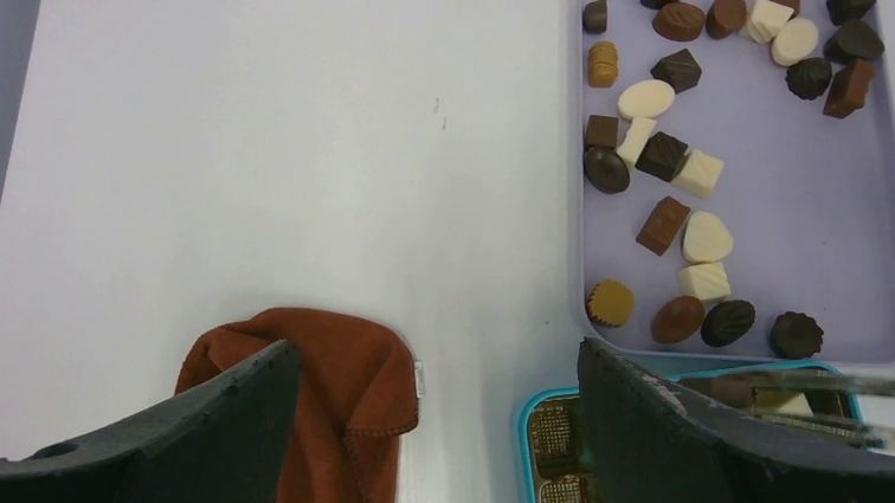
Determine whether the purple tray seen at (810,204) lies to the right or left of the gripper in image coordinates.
right
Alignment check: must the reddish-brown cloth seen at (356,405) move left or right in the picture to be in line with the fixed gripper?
right
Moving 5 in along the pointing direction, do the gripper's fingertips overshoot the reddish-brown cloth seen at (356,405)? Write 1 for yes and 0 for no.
1
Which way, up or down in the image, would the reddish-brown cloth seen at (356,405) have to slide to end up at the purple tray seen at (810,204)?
up
